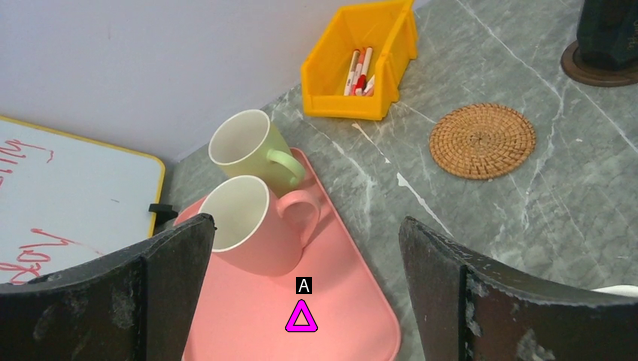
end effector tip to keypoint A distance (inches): 9
